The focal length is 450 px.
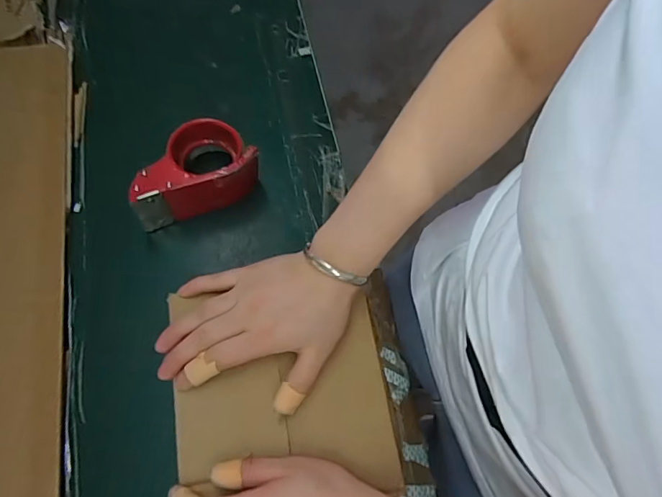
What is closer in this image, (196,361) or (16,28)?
(196,361)

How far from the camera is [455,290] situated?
35.7 centimetres

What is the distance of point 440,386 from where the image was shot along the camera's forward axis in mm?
408

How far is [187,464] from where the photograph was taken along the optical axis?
334 mm

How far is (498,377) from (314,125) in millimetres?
421

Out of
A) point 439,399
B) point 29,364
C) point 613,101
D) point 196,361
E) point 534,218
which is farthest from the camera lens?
point 29,364

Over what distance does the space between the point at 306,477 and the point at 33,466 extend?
45.7cm

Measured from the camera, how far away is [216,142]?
53.2 centimetres

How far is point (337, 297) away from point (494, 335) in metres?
0.127

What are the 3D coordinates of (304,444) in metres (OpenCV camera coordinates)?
(-0.021, 0.157, 0.361)

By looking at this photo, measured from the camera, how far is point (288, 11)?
2.163 ft

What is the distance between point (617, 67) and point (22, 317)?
778mm

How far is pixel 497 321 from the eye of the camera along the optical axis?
0.883ft

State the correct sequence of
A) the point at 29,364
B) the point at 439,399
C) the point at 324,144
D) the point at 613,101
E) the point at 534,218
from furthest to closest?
1. the point at 29,364
2. the point at 324,144
3. the point at 439,399
4. the point at 534,218
5. the point at 613,101

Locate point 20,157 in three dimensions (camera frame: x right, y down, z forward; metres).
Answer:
(-0.462, -0.135, 0.669)

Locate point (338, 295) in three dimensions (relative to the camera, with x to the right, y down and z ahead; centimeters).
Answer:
(0.6, 3.7, 35.5)

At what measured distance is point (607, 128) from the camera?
0.130m

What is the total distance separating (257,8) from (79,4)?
9.45 inches

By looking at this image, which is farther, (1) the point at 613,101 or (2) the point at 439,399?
(2) the point at 439,399

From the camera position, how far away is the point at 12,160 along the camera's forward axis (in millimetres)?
663

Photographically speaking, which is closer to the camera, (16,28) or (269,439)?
(269,439)

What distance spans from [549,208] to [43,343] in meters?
0.743

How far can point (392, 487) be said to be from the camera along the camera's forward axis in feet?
1.141
